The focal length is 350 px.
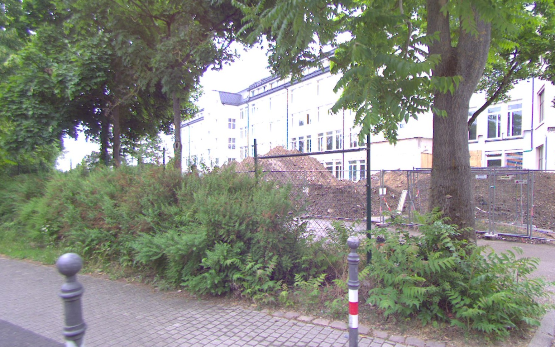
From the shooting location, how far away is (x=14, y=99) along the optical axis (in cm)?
911

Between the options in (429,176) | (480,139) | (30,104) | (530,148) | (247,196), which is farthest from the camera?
(480,139)

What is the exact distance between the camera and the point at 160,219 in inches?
227

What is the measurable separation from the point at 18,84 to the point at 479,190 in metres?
16.3

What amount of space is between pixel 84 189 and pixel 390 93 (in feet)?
18.7

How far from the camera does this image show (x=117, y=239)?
6256 millimetres

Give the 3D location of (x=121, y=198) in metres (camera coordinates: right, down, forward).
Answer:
(-2.52, 0.39, 5.72)

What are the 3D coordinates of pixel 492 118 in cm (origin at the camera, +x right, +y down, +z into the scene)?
(1972, -482, 3244)

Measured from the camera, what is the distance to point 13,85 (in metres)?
9.28

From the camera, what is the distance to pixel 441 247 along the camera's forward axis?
392 centimetres

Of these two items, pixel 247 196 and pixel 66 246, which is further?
pixel 66 246

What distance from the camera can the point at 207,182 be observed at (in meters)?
5.82

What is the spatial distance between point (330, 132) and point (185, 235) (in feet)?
155

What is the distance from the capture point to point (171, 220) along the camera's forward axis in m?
5.45

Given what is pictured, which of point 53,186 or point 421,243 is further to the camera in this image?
point 53,186

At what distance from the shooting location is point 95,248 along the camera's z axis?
6153 millimetres

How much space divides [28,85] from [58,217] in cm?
393

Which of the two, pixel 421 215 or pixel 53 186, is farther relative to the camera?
pixel 53 186

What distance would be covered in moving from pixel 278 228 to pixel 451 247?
213cm

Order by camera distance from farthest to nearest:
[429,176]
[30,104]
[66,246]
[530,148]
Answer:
[530,148] → [30,104] → [66,246] → [429,176]

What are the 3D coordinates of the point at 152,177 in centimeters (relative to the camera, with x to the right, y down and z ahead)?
(-200, 7, 565)

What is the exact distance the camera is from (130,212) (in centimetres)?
586

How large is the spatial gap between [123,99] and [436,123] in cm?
764
